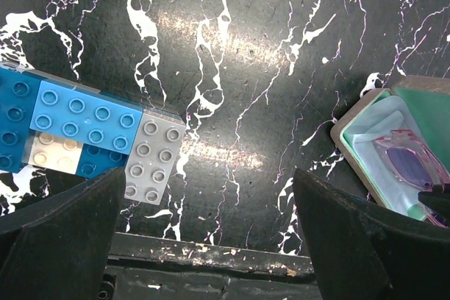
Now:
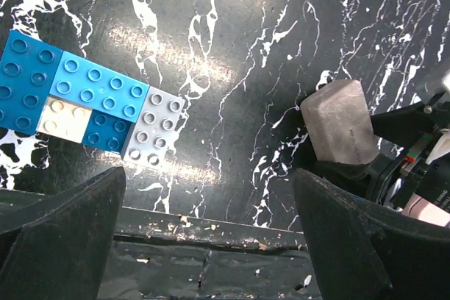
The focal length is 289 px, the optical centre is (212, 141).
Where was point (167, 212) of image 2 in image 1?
[178, 240]
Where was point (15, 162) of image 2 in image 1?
[14, 191]
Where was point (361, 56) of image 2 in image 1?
[424, 51]
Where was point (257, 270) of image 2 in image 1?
[284, 299]
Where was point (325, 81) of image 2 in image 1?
[372, 87]
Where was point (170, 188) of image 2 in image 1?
[181, 215]
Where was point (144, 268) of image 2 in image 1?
[156, 294]
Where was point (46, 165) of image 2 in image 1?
[46, 194]
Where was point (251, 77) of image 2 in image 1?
[275, 88]
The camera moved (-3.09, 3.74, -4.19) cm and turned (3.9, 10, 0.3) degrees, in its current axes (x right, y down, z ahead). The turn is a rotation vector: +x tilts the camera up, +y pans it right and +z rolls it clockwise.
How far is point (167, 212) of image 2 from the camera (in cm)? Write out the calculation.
In image 1: (178, 240)
Lens distortion: small
Without the rotation = (178, 240) rotated by (-3.9, -10, -0.3) degrees = (124, 267)
Disparity in y = 267 - 212 = 55 px
Pixels from centre = 267 - 141 = 126 px
Depth = (focal length · move down - pixels from centre · move ahead) / disparity = (289 · 3.74 - 126 · (-4.19)) / 55 = (1080.86 - (-527.94)) / 55 = 1608.8 / 55 = 29.3 cm
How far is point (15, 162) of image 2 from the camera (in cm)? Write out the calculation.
In image 1: (14, 191)
Lens distortion: small
Without the rotation = (14, 191) rotated by (-3.9, -10, -0.3) degrees = (-75, 223)
Disparity in x = -75 - 15 = -90 px
Pixels from centre = -75 - 212 = -287 px
Depth = (focal length · move right - pixels from centre · move ahead) / disparity = (289 · (-3.09) - (-287) · (-4.19)) / (-90) = (-893.01 - 1202.53) / (-90) = -2095.54 / (-90) = 23.3 cm
